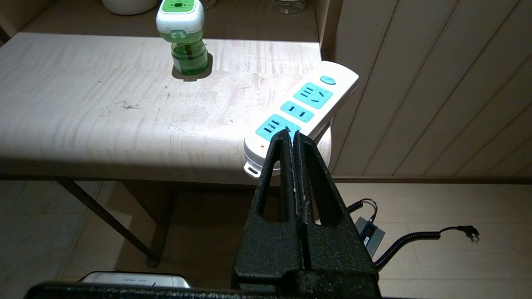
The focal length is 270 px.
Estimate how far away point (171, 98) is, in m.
0.329
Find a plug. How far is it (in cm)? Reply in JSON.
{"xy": [469, 234], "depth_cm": 99.0}
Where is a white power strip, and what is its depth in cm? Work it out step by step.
Location: (303, 112)
Edge pixels: (280, 97), (313, 138)
Size in pixels = √((313 − 280)² + (138 − 97)²) = 53 px
Actual size ≈ 5.6 cm
Distance from the camera = focal length × actual size / size in pixels = 270 × 5.6 / 53 = 28.5 cm
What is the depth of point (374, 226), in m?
0.948
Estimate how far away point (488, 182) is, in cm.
111.7
